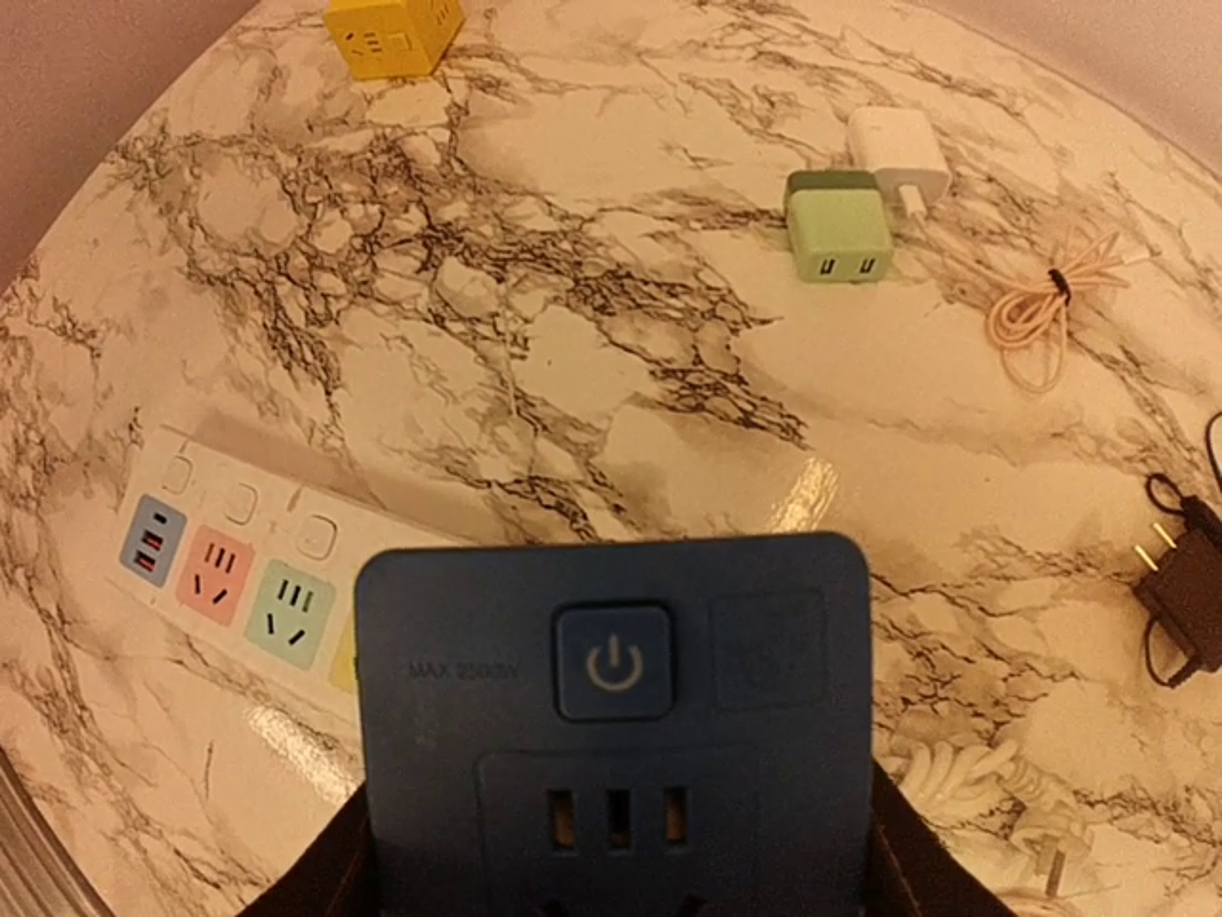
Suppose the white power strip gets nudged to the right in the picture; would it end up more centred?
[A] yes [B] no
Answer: A
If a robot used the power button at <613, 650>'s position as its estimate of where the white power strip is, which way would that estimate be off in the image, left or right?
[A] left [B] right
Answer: B
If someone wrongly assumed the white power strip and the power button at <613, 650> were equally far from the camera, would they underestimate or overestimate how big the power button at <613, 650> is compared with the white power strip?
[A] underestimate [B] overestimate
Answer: B
